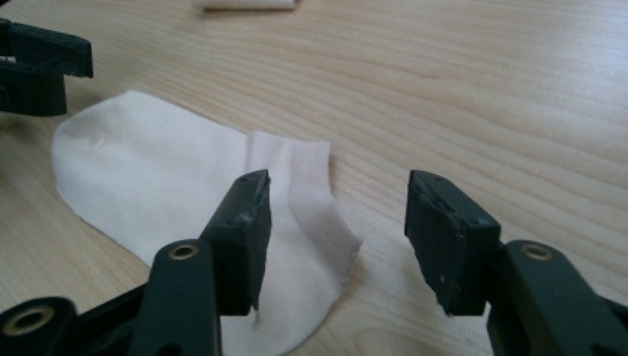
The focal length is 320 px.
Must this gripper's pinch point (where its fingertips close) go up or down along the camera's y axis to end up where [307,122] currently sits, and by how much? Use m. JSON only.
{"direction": "up", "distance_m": 0.036}

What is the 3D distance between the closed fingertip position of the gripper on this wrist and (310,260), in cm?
3.3

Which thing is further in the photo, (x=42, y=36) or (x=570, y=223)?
(x=42, y=36)

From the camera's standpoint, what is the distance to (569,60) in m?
0.157

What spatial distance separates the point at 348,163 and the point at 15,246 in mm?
180

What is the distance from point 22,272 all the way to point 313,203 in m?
0.150

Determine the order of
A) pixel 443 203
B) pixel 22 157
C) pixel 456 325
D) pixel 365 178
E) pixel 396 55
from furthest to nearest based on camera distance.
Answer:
1. pixel 22 157
2. pixel 396 55
3. pixel 365 178
4. pixel 456 325
5. pixel 443 203

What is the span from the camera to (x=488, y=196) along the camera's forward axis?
131 mm

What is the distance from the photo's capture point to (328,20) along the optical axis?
0.706 ft

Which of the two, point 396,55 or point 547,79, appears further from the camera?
point 396,55

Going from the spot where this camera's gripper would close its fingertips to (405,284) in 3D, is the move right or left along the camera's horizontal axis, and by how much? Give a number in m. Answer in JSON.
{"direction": "right", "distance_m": 0.025}

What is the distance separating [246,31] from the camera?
0.228m

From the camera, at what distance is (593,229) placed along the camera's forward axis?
116 millimetres

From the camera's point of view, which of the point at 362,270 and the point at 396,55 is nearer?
the point at 362,270

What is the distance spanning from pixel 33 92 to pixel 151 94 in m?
0.062

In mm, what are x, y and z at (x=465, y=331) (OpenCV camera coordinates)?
(51, 52, 108)

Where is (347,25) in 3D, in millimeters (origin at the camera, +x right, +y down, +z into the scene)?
(22, -98, 207)

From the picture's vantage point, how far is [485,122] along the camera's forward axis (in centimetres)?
14.9

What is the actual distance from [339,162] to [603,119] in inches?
4.51

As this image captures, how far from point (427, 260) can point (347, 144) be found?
8.3 cm

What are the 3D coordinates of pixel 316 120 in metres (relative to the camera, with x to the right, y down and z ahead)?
(0.002, -0.030, 0.171)

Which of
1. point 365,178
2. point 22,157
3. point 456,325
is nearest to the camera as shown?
point 456,325

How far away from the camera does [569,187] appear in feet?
0.412

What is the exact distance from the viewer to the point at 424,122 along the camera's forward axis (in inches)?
6.14

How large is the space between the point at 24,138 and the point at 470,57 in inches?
11.27

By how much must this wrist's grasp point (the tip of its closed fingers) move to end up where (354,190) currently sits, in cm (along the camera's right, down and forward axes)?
(1.0, -0.1, 3.2)

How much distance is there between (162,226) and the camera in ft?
0.500
